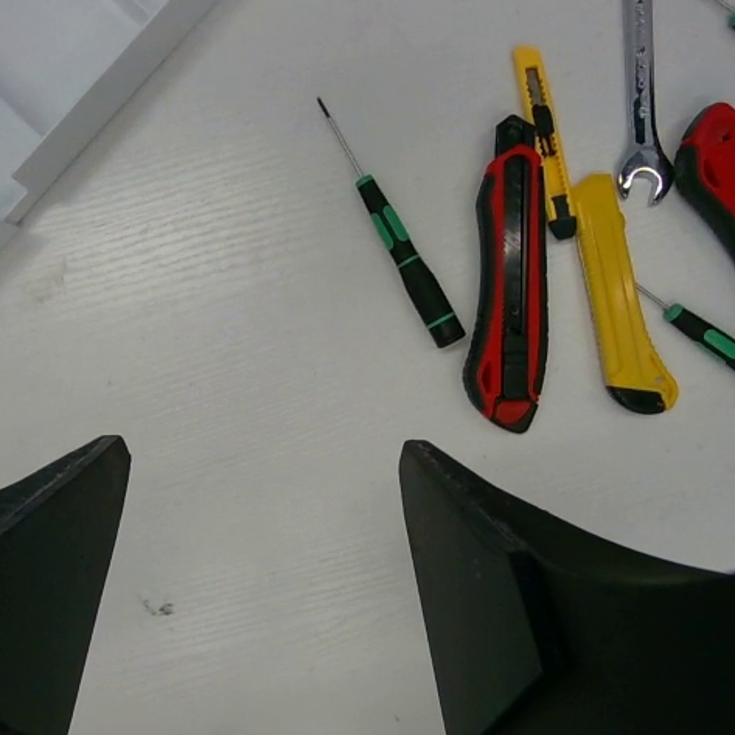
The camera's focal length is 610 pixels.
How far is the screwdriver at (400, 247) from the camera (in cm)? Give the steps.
True size ≈ 14.5 cm
Endpoints: (319, 98), (452, 342)
Size in the image = √((452 − 319)² + (342 − 98)²) = 278 px
Distance from the camera = focal length × true size / size in the image = 610 × 14.5 / 278 = 31.8 cm
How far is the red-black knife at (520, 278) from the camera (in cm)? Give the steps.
True size ≈ 3.2 cm
Endpoints: (480, 275), (545, 280)
Size in the image = √((545 − 480)² + (280 − 275)²) = 65 px
Distance from the camera = focal length × true size / size in the image = 610 × 3.2 / 65 = 30.0 cm
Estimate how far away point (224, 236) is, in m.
0.324
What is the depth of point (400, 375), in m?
0.324
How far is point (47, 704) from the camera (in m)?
0.102
